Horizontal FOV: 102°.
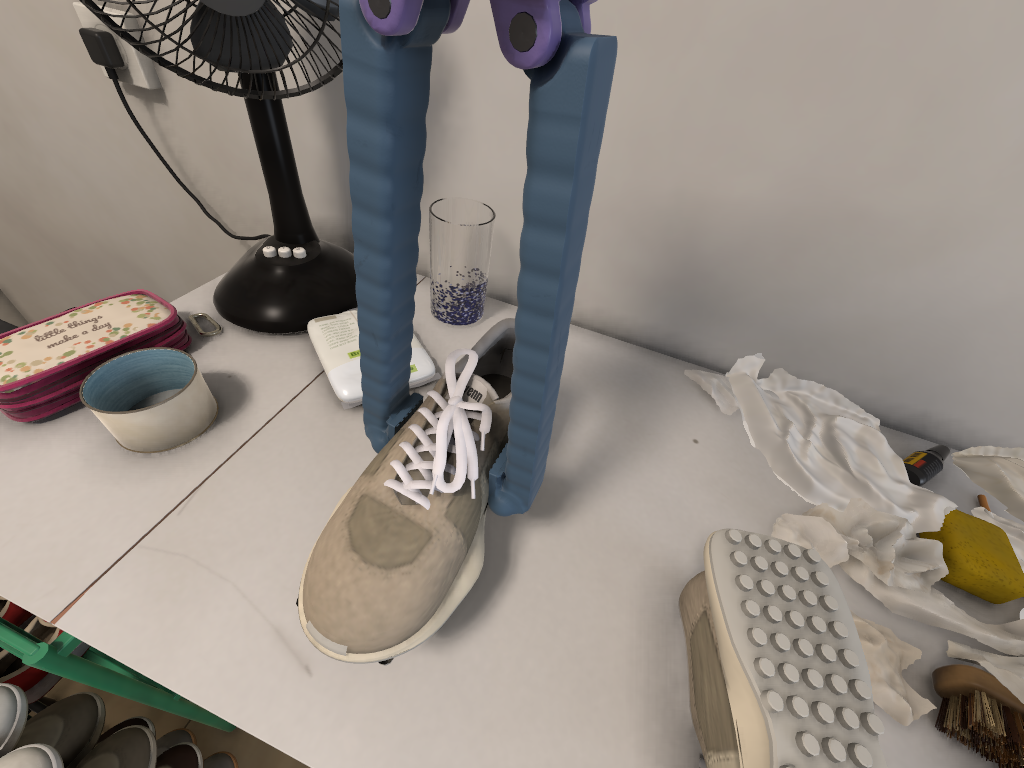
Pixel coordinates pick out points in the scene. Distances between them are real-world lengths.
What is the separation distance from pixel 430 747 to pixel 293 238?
570 mm

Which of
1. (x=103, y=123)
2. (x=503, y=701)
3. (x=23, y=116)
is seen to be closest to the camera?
(x=503, y=701)

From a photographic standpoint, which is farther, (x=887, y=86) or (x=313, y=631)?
(x=887, y=86)

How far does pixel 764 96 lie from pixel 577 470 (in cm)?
40.8

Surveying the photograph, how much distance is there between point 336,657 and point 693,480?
37.2cm

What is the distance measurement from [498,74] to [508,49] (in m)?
0.409

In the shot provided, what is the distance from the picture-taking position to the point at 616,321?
60.6 centimetres

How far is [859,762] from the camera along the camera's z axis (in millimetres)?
215

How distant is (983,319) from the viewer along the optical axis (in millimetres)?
450

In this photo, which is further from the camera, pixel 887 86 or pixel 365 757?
pixel 887 86

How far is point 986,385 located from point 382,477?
0.687 meters

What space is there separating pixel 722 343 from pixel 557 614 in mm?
423

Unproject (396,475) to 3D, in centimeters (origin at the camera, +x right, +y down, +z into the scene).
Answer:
(-7.6, 6.1, 27.4)

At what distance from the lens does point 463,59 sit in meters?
0.463

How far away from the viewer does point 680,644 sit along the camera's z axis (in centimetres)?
33.3

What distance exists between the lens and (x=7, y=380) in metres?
0.365

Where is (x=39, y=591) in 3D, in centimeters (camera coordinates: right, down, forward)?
(-34.2, 15.0, 29.9)

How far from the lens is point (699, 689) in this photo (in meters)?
0.273

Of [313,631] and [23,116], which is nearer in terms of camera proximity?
[313,631]

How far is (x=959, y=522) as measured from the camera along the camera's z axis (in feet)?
1.357

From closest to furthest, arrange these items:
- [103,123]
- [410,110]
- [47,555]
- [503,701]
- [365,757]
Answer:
[410,110] → [365,757] → [503,701] → [47,555] → [103,123]

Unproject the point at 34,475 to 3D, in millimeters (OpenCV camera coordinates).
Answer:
(-412, 79, 357)

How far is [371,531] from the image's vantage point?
25.3 centimetres
